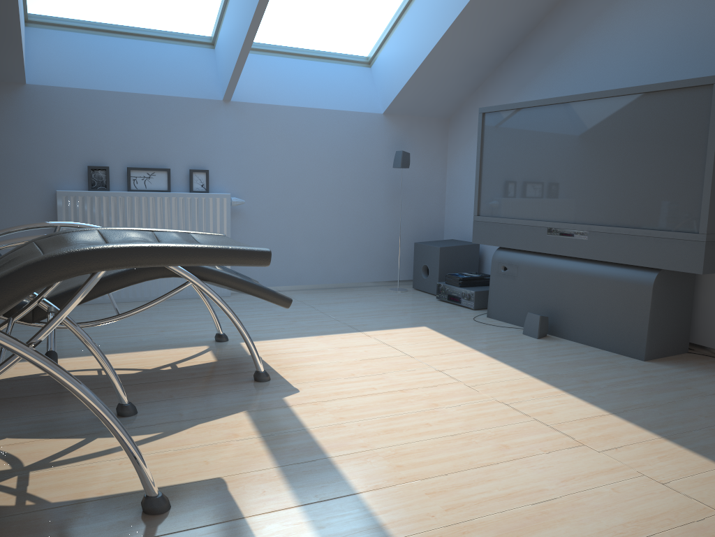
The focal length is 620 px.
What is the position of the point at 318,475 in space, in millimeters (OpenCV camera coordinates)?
(-119, 634, 1895)

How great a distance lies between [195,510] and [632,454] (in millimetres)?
1444

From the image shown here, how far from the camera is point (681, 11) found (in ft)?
11.6

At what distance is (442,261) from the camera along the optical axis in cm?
504

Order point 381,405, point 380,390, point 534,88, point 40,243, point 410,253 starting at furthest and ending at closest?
point 410,253
point 534,88
point 380,390
point 381,405
point 40,243

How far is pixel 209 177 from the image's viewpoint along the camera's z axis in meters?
4.76

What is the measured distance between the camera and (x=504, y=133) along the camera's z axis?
4.16 m

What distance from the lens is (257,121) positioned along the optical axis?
4.87 meters

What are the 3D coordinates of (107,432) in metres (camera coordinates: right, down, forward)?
(-0.88, 0.58, 2.18)

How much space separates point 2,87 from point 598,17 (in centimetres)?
396

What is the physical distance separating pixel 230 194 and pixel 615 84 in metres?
2.80

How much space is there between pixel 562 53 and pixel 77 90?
11.1 ft

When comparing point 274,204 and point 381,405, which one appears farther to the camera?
point 274,204

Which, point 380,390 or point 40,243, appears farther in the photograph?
point 380,390

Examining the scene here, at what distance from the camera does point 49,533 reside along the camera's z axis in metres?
1.55

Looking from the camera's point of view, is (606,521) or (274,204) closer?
(606,521)

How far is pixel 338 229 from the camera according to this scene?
530 cm

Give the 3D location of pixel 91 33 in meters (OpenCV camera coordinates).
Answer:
(-1.94, -1.71, 4.52)

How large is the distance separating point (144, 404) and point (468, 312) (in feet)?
8.48

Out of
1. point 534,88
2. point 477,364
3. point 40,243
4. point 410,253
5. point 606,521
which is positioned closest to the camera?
point 606,521

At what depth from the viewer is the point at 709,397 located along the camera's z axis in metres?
2.72

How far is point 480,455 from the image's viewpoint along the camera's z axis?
207 centimetres

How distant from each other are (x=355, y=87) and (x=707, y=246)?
323cm
